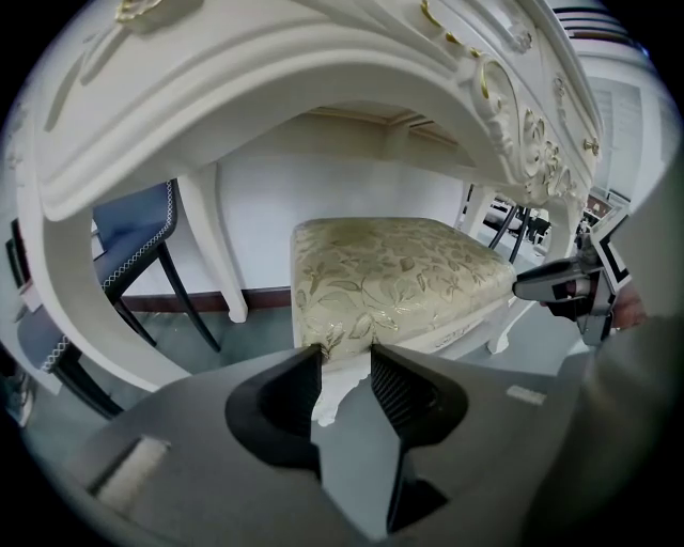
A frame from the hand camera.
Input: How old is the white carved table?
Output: Can't tell from the photo.
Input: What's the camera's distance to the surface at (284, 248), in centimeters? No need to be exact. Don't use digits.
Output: fifty centimetres
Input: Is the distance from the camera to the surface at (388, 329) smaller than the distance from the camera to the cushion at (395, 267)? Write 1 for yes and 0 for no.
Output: 1
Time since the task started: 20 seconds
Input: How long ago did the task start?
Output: 20 seconds ago.
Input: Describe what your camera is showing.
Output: A white table with carved, gold-accented decoration arches over a seat covered in pale floral fabric. Dark blue chairs with studded edges stand on the left, and another gripper is near the seat on the right. Your own black gripper fingers are open at the bottom of the view.
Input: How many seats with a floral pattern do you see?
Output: There is one seat with a floral pattern.
